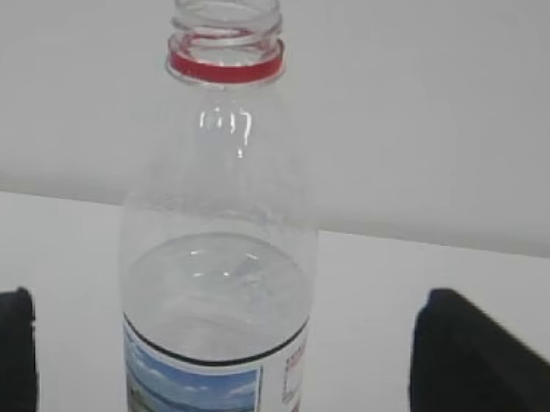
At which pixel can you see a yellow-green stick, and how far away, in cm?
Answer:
Not in frame.
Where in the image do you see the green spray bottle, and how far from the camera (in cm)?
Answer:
Not found.
